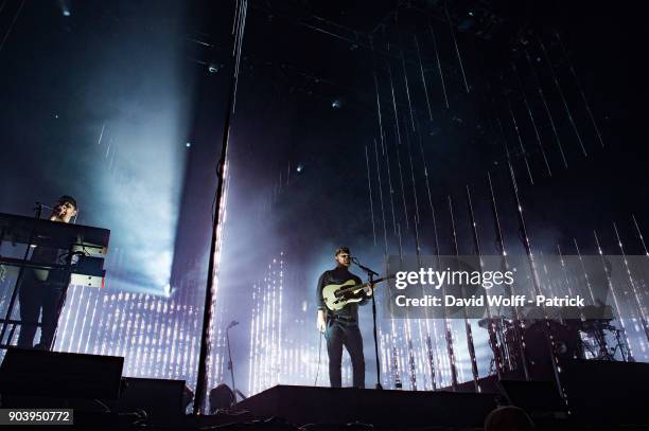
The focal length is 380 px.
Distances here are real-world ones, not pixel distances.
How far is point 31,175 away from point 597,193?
13.5 m

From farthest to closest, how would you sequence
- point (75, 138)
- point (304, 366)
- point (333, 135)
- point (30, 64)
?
point (304, 366) > point (333, 135) > point (75, 138) > point (30, 64)

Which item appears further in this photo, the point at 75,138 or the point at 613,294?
the point at 613,294

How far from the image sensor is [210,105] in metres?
9.49

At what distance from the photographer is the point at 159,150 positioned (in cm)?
934

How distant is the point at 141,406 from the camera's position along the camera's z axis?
114 inches

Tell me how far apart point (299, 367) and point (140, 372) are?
217 feet

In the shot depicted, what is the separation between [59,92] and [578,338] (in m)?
12.2

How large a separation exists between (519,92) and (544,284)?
5643 millimetres

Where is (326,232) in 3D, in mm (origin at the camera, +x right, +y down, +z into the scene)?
(53, 565, 12516)

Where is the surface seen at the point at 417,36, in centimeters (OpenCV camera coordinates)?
(213, -411, 862)

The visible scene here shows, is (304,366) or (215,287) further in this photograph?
(304,366)

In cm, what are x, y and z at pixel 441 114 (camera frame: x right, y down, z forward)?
(318, -273, 1019)

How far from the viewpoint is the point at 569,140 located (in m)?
9.33

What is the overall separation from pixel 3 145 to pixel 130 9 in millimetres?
3721

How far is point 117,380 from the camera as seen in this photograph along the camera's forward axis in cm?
243

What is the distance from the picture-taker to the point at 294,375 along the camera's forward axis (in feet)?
195

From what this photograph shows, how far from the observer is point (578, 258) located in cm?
1108

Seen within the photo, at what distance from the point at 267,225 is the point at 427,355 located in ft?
23.1

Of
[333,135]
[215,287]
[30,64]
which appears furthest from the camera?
[333,135]

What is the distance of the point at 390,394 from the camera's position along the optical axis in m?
3.22

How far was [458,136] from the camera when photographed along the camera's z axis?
10570 mm

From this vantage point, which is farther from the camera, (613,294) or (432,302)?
(613,294)
